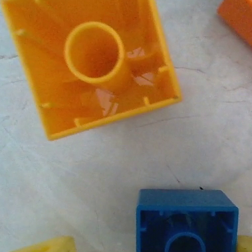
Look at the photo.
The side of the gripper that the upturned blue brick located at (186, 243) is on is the right.
